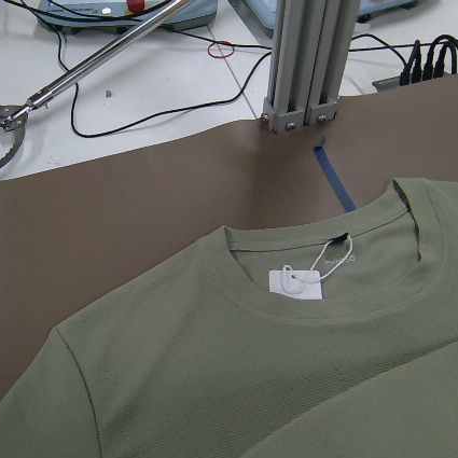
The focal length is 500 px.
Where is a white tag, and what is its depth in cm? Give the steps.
Position in the image: (309, 290)
Endpoints: (269, 285), (320, 285)
Span in the image = 320 - 269 = 51 px
Real span ~ 4.0 cm
Distance from the camera = focal length * real span / span in the image = 500 * 4.0 / 51 = 39.2 cm
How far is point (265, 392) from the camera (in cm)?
35.7
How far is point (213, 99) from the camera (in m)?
0.707
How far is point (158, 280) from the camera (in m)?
0.421
